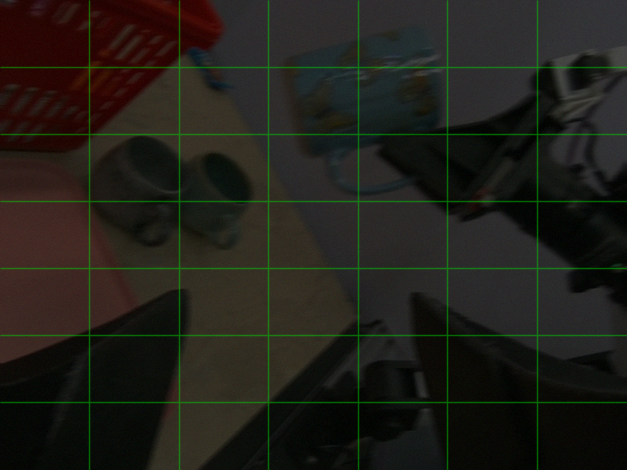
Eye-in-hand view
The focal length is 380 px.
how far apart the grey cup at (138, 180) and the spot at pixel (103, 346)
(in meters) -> 0.351 m
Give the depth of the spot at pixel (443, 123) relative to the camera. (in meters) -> 0.688 m
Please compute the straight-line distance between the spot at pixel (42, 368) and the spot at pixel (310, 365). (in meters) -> 0.541 m
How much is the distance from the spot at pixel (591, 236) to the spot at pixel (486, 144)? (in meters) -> 0.103 m
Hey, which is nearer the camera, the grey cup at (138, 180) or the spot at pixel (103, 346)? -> the spot at pixel (103, 346)
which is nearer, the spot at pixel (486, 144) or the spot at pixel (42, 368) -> the spot at pixel (42, 368)
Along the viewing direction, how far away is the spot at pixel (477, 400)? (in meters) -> 0.089 m
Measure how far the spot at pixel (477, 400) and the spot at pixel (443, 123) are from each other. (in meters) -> 0.674 m
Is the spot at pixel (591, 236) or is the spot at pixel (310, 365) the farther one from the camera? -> the spot at pixel (310, 365)
